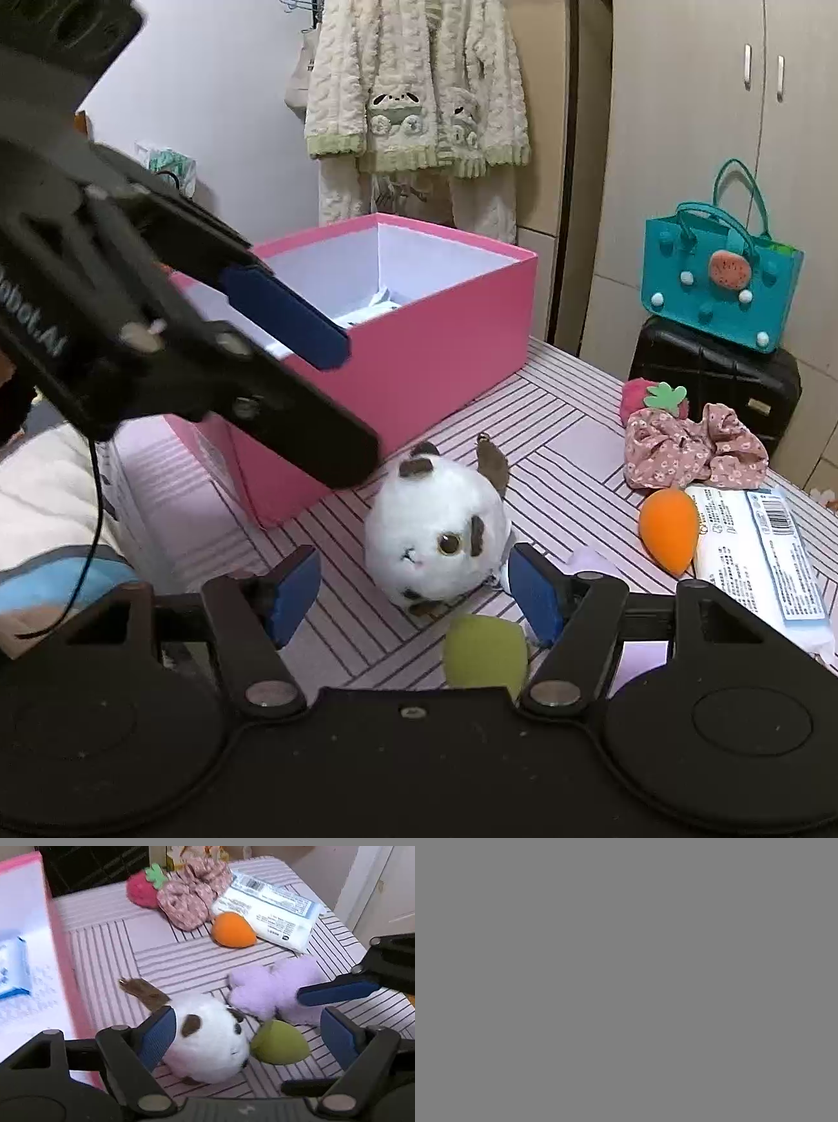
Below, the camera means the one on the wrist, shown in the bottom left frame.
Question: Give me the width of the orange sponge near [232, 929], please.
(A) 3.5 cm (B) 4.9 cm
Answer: B

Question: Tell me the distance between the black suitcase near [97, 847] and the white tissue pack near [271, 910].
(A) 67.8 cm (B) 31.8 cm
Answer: A

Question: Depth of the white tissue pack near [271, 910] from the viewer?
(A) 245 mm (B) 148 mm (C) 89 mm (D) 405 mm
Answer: D

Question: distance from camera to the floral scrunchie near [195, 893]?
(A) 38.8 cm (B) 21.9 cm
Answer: A

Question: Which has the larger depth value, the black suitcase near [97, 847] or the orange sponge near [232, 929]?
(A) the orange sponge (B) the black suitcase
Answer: B

